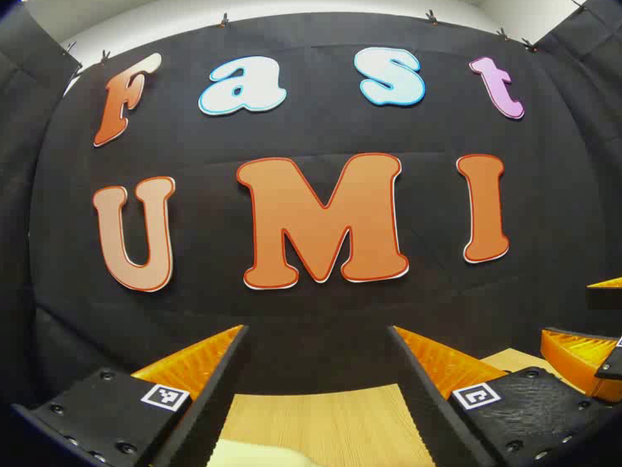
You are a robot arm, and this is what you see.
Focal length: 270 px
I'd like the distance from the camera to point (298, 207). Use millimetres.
593
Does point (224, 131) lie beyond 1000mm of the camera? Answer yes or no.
no
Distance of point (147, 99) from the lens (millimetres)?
574
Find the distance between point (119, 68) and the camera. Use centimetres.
56.5
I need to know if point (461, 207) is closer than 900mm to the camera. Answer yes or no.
yes
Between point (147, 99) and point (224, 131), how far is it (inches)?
12.0
